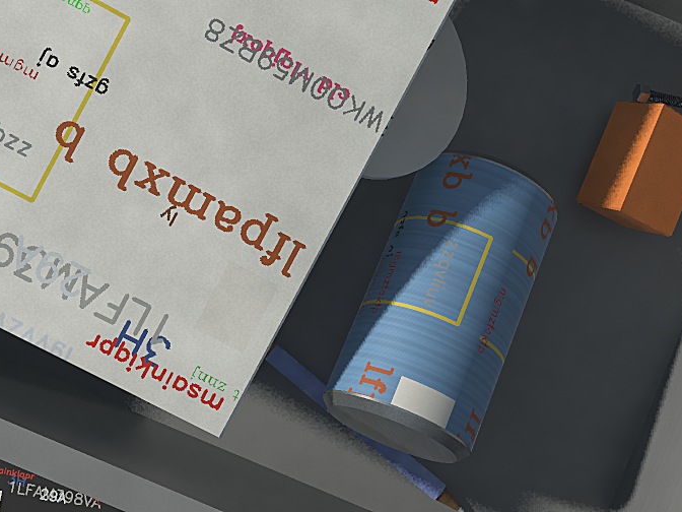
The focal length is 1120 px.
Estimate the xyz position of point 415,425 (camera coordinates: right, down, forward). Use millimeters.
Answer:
(29, 66, 439)

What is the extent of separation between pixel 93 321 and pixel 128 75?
3.70 inches

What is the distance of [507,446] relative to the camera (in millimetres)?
532

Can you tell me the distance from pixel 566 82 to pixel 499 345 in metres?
0.147

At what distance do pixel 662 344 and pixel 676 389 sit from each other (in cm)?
3.5

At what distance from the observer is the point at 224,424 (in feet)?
1.437

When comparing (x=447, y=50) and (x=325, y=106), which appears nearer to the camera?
(x=325, y=106)

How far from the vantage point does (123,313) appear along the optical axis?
43.2 cm

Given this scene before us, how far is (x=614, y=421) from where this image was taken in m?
0.531

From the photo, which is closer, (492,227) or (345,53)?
(345,53)

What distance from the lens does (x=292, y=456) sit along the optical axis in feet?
1.754

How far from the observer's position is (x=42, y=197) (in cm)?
42.7

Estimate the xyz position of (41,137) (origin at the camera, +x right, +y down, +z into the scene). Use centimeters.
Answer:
(-11.2, -4.4, 42.5)

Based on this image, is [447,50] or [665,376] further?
[665,376]

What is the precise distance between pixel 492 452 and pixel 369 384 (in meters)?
0.115

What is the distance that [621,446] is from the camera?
530mm

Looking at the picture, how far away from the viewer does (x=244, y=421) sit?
53.6 cm
